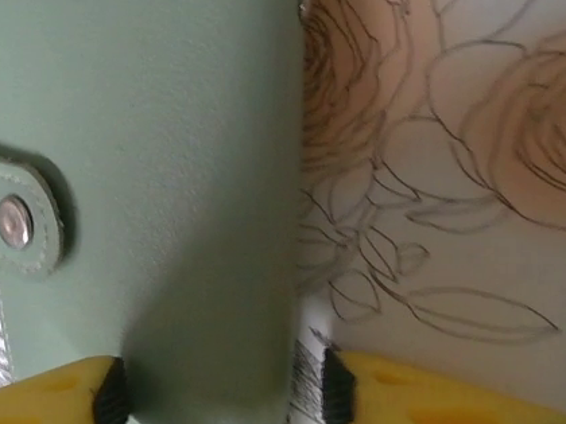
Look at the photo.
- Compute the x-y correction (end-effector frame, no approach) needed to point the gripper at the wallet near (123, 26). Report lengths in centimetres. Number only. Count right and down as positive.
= [-1.5, -5.9]
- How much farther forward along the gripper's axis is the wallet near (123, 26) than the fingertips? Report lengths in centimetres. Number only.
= 1.1
